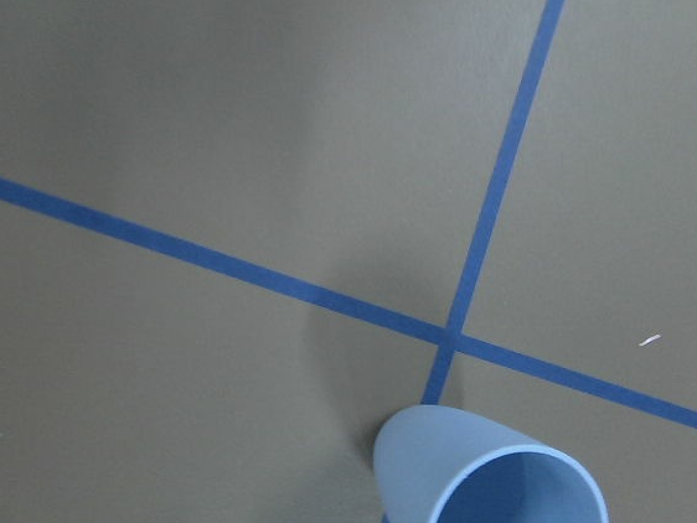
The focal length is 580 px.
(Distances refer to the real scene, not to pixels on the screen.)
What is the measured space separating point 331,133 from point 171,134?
8.2 cm

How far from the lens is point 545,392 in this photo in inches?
13.20

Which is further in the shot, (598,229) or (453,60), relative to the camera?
(598,229)

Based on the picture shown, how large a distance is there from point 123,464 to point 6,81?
0.648 feet

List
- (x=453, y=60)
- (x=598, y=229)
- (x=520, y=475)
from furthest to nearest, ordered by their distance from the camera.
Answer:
(x=598, y=229), (x=453, y=60), (x=520, y=475)

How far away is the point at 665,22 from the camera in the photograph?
0.341 meters

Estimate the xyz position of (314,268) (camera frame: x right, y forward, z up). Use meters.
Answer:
(-0.018, 0.307, -0.004)

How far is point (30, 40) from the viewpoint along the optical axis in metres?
0.276

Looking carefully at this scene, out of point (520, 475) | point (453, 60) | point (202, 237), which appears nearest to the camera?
point (520, 475)

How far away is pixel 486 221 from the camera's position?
32.5cm

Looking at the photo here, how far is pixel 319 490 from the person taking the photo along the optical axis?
311 mm

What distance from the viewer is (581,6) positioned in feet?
1.084

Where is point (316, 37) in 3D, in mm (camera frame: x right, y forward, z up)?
(-17, 302, 116)

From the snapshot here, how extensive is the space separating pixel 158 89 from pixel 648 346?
12.27 inches

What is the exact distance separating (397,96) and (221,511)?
24.0cm

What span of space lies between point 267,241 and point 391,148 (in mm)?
83

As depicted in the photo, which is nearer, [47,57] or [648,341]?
[47,57]

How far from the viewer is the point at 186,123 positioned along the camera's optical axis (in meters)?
0.291

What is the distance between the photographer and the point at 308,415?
1.013ft

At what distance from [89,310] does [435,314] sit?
18.1 centimetres

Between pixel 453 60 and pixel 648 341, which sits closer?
pixel 453 60

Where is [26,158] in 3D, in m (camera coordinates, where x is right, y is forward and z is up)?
(-0.156, 0.277, 0.050)

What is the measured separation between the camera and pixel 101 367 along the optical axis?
28.7 cm
